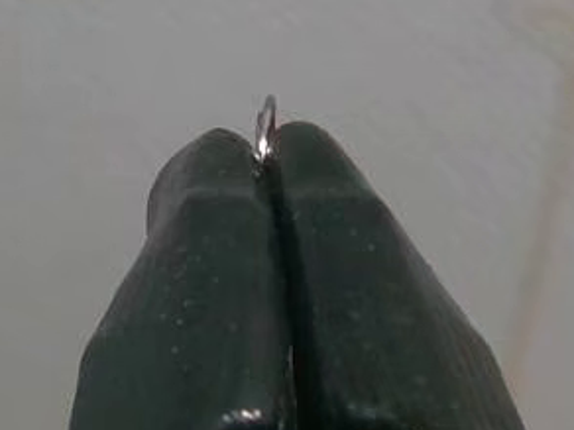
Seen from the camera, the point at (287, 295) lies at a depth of 7.2cm.
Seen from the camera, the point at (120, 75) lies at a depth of 34.5cm.
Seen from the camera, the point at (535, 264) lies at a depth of 35.8cm.
